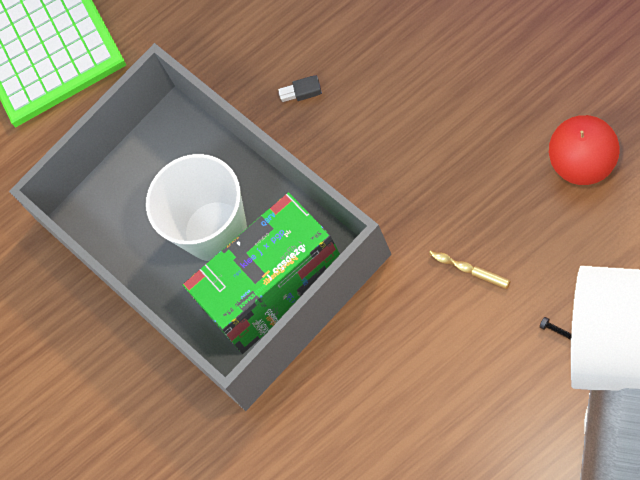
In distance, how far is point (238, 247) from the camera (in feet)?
4.762

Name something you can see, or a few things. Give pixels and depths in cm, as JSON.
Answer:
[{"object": "box", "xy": [263, 272], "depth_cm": 143.8}, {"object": "cup", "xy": [197, 205], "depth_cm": 154.8}]

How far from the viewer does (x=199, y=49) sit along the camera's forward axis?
162.6 centimetres

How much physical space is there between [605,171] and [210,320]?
0.392m

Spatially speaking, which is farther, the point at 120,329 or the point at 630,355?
the point at 120,329

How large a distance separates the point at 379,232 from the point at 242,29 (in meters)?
0.302

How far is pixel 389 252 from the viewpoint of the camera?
1.496 m

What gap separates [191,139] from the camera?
1586mm

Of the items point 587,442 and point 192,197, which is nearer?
point 587,442

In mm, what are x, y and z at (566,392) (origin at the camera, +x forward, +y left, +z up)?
(1422, -219, -135)

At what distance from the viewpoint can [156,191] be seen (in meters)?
1.490

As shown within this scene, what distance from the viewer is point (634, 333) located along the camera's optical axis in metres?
1.050

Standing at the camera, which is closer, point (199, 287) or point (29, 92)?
point (199, 287)

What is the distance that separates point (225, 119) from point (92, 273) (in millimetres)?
198

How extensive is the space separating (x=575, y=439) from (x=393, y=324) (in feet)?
0.648

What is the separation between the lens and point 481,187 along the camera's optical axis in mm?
1510

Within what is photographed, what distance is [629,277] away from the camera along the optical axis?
1.072 meters

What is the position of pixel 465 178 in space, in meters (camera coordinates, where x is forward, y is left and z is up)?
(1.516, -0.138, 0.058)
